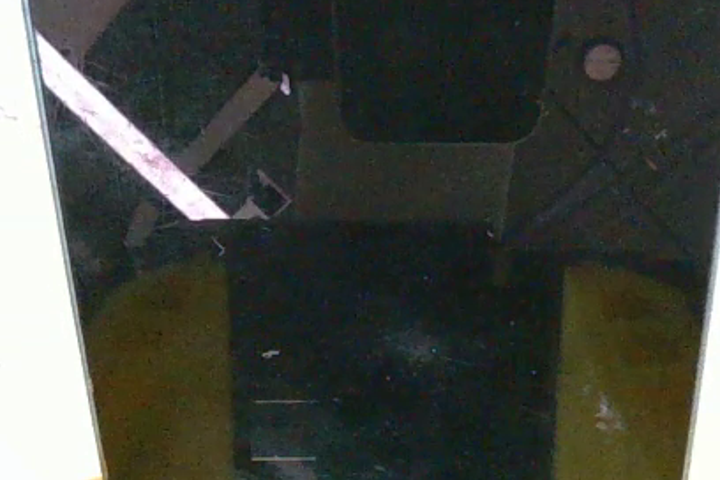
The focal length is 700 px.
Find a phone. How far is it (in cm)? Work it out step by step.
Position in the image: (394, 390)
Opposite edges: (131, 257), (708, 260)
Span in the image = sqrt((708 - 131)^2 + (260 - 257)^2) = 577 px
Physical span ≈ 6.4 cm
Depth = focal length * physical span / span in the image = 700 * 6.4 / 577 = 7.8 cm
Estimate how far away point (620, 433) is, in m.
0.082
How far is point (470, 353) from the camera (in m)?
0.082
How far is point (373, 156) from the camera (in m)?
0.076
